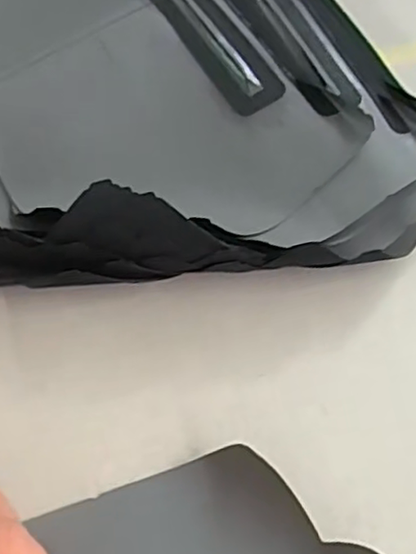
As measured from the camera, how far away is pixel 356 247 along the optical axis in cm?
31.5

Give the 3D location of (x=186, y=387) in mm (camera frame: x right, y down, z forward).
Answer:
(-10, 49, 299)

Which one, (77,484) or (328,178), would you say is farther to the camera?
(328,178)

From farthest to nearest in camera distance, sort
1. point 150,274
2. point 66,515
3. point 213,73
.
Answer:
1. point 213,73
2. point 150,274
3. point 66,515

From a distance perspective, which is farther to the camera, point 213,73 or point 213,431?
point 213,73

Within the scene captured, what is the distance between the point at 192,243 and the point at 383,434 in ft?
0.395

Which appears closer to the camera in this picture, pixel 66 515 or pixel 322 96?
pixel 66 515

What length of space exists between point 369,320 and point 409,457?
0.215 ft

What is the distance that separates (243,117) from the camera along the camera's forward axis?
0.334m

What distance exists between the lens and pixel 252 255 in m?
0.300

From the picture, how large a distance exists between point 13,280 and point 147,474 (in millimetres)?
106

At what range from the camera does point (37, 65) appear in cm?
34.5

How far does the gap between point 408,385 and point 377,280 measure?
0.177 feet

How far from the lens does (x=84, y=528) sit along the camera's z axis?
0.264 metres

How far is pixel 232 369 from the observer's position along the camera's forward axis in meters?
0.304

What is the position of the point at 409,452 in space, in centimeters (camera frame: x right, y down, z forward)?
(8.9, 7.7, 29.4)

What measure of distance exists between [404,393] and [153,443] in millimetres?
119

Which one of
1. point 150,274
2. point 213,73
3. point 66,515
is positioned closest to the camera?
point 66,515

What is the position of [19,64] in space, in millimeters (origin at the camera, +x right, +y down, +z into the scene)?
(-102, -115, 347)

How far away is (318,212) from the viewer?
0.317 m

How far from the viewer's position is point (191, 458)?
0.281 m

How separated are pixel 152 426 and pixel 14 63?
0.206m

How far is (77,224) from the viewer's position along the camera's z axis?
0.288 metres
